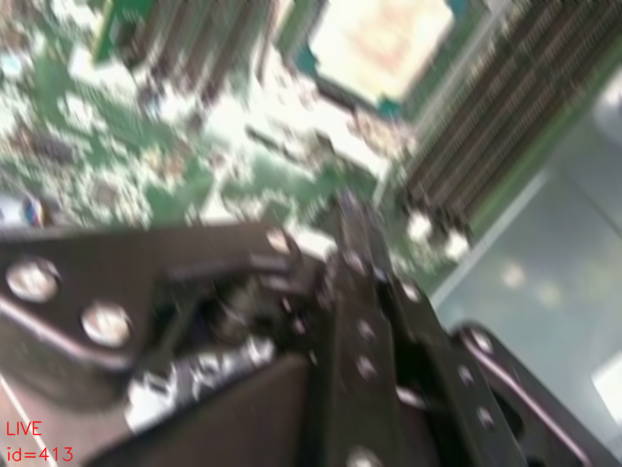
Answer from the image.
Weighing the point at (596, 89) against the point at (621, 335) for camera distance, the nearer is the point at (621, 335).
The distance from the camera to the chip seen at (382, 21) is 18.9 centimetres.
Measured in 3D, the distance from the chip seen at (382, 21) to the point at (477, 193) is 8.6 centimetres.
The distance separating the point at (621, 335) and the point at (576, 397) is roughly 2.3 centimetres.
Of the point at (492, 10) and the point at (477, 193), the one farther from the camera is the point at (477, 193).
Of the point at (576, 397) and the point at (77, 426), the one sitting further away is the point at (576, 397).
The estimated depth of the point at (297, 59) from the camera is 20.0 centimetres.
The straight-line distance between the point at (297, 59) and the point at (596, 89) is 12.1 centimetres.
